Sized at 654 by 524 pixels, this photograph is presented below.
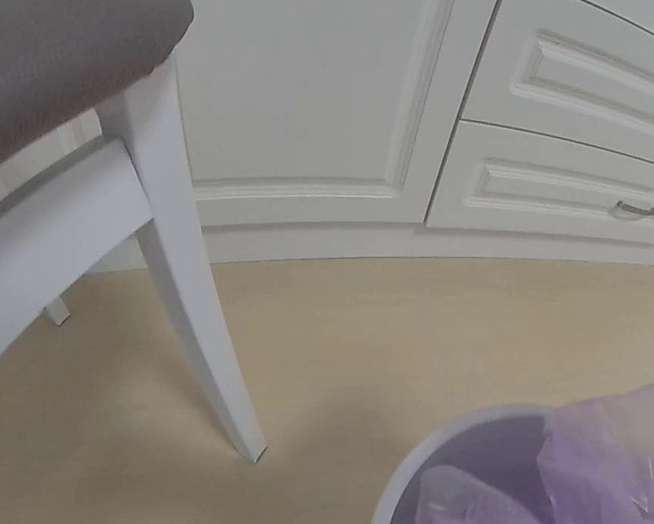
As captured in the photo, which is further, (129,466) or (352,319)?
(352,319)

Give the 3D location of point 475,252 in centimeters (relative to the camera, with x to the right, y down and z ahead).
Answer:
(26.2, -2.3, 67.9)

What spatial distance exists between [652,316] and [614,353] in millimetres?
183

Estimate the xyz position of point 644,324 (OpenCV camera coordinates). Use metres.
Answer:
(0.614, 0.095, 0.602)

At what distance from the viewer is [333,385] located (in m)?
0.505

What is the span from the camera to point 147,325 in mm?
567

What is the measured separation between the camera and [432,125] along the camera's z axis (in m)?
0.489

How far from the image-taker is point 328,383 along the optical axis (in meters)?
0.506

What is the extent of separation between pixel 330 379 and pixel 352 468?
0.404ft

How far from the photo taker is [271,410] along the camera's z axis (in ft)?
1.572

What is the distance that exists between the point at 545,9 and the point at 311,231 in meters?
0.426

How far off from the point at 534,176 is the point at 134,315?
0.623 metres

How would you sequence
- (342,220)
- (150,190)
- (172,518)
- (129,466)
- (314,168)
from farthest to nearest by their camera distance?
(342,220)
(314,168)
(129,466)
(172,518)
(150,190)

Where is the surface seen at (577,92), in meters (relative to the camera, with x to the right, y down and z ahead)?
(0.305, -0.240, 0.442)

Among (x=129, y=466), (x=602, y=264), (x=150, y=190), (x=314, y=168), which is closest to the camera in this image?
(x=150, y=190)

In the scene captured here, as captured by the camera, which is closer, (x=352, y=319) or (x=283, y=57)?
(x=283, y=57)

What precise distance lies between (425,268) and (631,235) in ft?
1.424

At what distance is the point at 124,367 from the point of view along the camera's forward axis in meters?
0.519

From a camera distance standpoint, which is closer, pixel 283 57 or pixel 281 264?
pixel 283 57

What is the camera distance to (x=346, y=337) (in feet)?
1.835

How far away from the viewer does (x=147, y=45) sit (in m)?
0.121

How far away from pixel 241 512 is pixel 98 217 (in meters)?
0.368

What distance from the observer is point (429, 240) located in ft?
2.130
